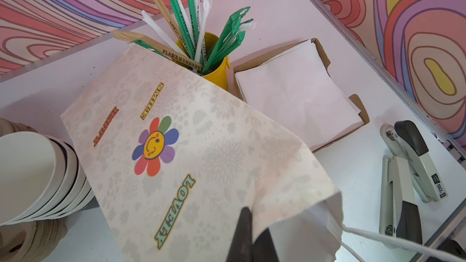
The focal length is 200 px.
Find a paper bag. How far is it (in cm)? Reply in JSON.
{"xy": [184, 156], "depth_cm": 15.1}
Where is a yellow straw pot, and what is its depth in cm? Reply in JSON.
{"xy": [217, 77], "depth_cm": 36.3}
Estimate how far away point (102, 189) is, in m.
0.178
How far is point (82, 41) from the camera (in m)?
0.495
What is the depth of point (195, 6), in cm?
32.9
